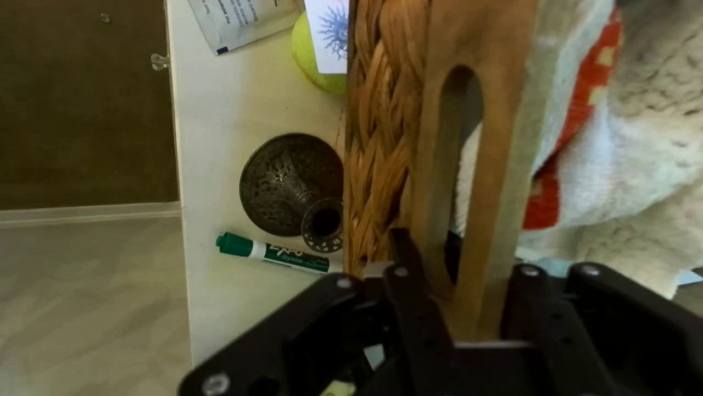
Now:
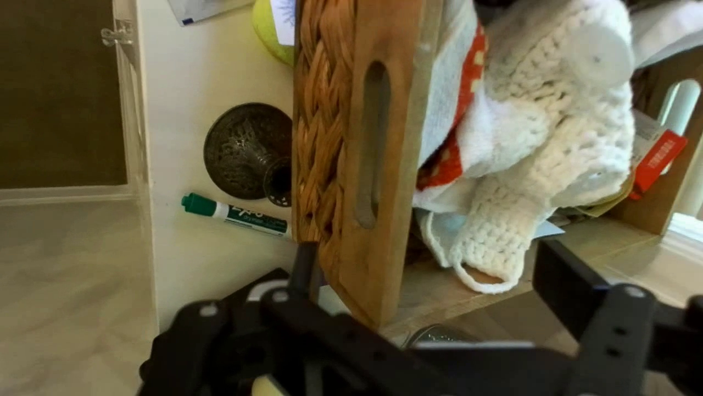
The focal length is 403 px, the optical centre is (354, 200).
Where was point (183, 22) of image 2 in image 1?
[218, 51]
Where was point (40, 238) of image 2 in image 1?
[98, 255]
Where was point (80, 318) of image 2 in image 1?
[129, 339]
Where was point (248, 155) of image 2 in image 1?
[286, 192]
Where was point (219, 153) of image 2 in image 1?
[255, 189]
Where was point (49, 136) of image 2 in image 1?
[108, 156]
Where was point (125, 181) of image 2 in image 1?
[177, 198]
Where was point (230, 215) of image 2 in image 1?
[268, 255]
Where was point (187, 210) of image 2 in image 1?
[221, 251]
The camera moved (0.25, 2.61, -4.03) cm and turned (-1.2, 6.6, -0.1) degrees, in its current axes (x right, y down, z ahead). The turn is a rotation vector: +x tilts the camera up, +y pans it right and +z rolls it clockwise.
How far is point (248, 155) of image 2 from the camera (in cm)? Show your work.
In image 1: (286, 192)
Lens distortion: small
Corrected for the turn = (286, 192) rotated by (1.2, -6.6, 0.1) degrees = (237, 183)
Parallax in y = 183 − 155 = 28 px
Pixels from centre = 183 − 200 = -17 px
Depth = (focal length × move down − pixels from centre × move ahead) ÷ parallax = (403 × 2.61 − (-17) × (-4.03)) ÷ 28 = (1051.83 − 68.51) ÷ 28 = 983.32 ÷ 28 = 35.1 cm
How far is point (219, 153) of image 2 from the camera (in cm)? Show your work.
In image 1: (255, 189)
Lens distortion: small
Corrected for the turn = (255, 189) rotated by (1.2, -6.6, 0.1) degrees = (204, 180)
Parallax in y = 180 − 153 = 27 px
Pixels from centre = 180 − 200 = -20 px
Depth = (focal length × move down − pixels from centre × move ahead) ÷ parallax = (403 × 2.61 − (-20) × (-4.03)) ÷ 27 = (1051.83 − 80.6) ÷ 27 = 971.23 ÷ 27 = 36.0 cm
